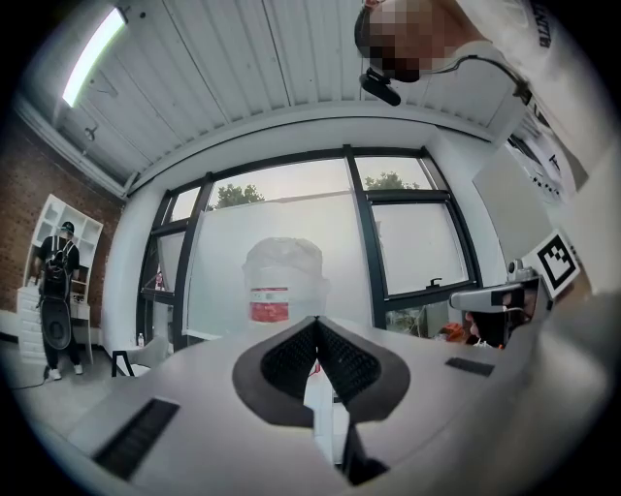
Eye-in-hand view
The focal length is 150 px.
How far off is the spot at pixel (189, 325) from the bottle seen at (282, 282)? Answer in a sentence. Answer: The bottle seen at (282, 282) and the spot at pixel (189, 325) sit about 53.6 inches from each other.
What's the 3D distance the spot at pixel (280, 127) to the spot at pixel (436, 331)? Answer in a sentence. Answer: The real-world distance between the spot at pixel (280, 127) and the spot at pixel (436, 331) is approximately 89.1 inches.
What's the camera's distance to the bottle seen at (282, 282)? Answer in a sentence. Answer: The bottle seen at (282, 282) appears at a camera distance of 15.9 inches.
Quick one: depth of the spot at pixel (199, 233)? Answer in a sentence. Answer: The distance between the lens and the spot at pixel (199, 233) is 51.3 inches.
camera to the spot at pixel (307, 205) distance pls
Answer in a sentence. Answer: The camera is separated from the spot at pixel (307, 205) by 48.5 inches.
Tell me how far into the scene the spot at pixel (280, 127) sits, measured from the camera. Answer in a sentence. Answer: The depth of the spot at pixel (280, 127) is 46.5 inches.
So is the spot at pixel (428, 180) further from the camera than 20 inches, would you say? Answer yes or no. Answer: Yes
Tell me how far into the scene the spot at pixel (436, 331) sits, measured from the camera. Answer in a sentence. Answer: Relative to the camera, the spot at pixel (436, 331) sits at a depth of 33.4 inches.
